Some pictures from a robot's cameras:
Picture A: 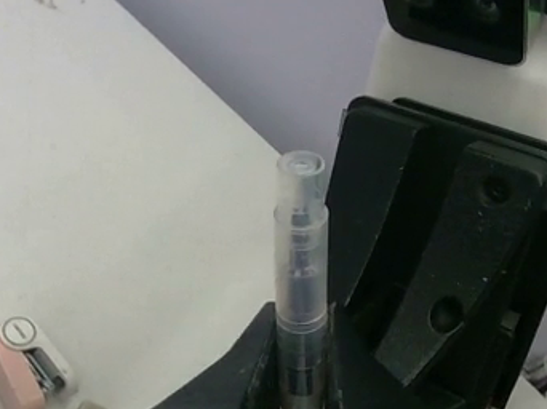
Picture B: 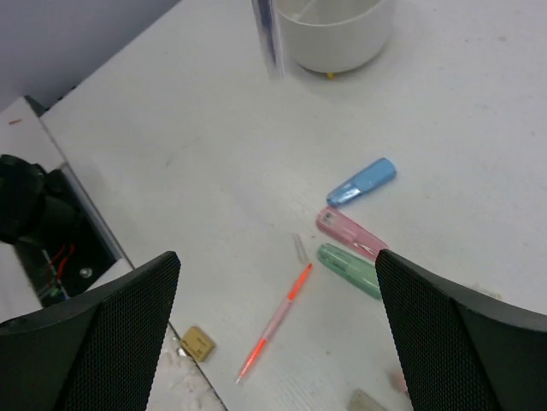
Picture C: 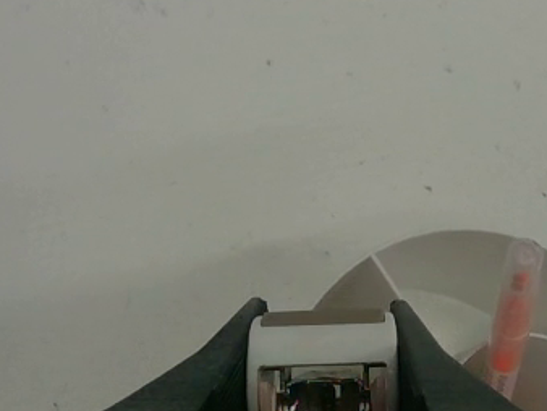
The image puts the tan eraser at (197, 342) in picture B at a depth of 14 in.
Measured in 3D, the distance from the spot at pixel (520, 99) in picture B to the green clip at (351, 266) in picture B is 11 in.
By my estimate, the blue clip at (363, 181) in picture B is 15 in from the camera.
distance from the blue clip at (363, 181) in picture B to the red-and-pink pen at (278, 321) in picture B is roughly 7 in
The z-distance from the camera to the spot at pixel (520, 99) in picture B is 15 in.
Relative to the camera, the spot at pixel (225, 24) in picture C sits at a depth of 14 in.
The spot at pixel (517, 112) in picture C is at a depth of 14 in.
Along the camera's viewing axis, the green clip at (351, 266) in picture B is 14 in out.
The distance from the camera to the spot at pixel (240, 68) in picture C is 14 in.
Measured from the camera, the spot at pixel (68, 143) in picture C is 12 in away.
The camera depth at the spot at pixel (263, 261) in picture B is 15 in.
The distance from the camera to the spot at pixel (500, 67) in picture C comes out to 15 in.
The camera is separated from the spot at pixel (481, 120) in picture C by 14 in.
